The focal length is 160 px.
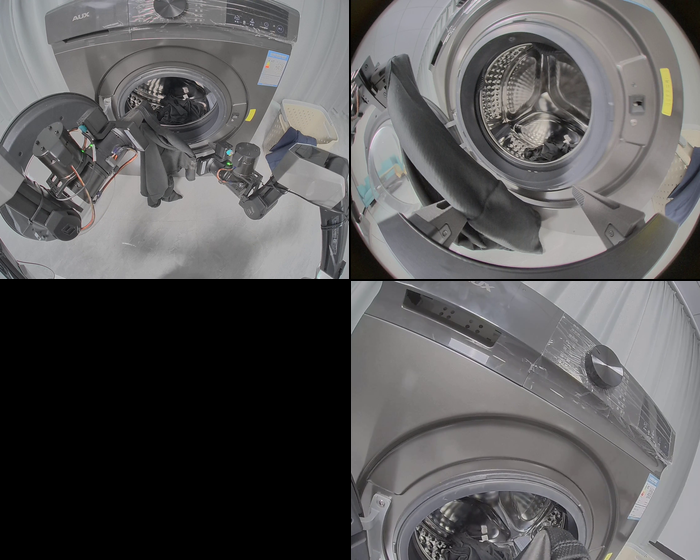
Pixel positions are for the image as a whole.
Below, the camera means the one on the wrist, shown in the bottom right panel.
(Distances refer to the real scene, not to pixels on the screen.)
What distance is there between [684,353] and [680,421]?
75.8cm

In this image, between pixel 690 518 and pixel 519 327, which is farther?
pixel 690 518

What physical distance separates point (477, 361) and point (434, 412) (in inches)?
2.59

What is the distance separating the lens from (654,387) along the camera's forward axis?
993 millimetres

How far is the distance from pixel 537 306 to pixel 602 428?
179 millimetres

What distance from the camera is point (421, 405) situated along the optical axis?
0.498 feet

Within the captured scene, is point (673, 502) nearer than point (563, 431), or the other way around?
point (563, 431)

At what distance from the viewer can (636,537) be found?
3.917ft

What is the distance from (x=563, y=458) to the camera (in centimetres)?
20.9

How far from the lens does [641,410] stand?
22.8 centimetres

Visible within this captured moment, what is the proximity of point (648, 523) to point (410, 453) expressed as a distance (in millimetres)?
2137

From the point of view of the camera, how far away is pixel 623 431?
0.218m

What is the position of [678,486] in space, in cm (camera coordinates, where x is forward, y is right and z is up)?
(135.6, 192.9, -77.6)

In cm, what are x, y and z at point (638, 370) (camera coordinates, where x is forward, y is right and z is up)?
(92.2, 74.8, 37.2)

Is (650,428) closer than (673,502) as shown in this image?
Yes

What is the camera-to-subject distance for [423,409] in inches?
6.02

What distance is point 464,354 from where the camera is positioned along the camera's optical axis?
158 mm
